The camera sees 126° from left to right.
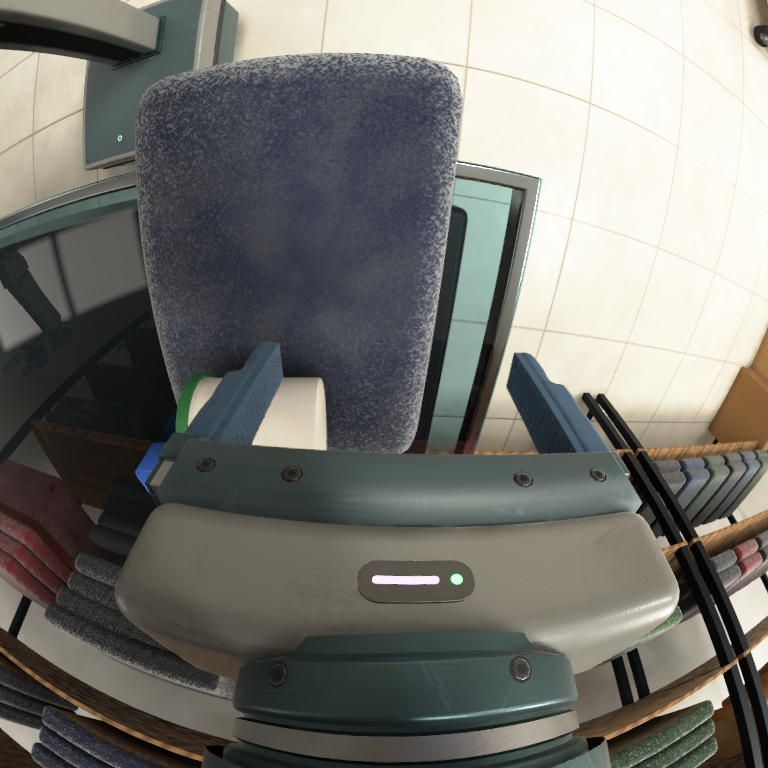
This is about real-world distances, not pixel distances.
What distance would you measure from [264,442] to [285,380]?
47 millimetres

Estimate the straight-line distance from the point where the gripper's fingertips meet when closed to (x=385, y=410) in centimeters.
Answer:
12.4

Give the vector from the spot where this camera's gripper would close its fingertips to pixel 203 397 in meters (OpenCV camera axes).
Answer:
(-0.126, 0.018, 0.047)

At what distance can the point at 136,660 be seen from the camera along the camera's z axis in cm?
43.3

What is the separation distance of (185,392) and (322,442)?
102mm

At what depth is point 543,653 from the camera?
36 millimetres

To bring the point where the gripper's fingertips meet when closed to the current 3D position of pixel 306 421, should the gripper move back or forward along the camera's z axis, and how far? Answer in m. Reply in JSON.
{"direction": "forward", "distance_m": 0.046}

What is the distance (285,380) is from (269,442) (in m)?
0.05

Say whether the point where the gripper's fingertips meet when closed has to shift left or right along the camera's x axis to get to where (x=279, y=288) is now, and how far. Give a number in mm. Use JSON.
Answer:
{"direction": "left", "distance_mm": 78}

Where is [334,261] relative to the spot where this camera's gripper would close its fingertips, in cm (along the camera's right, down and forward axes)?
(-3.8, -7.0, 5.2)

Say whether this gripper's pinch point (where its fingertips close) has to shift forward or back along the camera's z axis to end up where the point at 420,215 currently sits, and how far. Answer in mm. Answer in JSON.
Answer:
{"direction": "forward", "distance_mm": 36}

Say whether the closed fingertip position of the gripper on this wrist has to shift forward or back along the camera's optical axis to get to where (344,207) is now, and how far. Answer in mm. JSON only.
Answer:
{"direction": "forward", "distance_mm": 32}

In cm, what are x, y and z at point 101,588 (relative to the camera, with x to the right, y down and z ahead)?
(-69.8, 50.5, 55.2)

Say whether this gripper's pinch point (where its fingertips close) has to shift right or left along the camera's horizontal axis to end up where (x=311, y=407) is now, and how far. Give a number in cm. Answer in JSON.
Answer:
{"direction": "left", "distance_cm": 5.1}

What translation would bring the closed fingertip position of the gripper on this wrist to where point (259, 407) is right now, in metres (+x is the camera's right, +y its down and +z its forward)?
(-0.056, 0.019, -0.031)

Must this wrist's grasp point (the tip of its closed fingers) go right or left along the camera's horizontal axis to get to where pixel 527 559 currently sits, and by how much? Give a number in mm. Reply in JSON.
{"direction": "right", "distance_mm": 19}

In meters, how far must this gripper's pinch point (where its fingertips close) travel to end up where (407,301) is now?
0.08

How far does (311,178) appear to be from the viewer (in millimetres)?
184

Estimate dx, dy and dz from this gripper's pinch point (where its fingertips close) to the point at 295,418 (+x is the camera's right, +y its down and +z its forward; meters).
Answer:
(-0.061, 0.030, 0.046)

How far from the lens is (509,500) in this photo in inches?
2.59
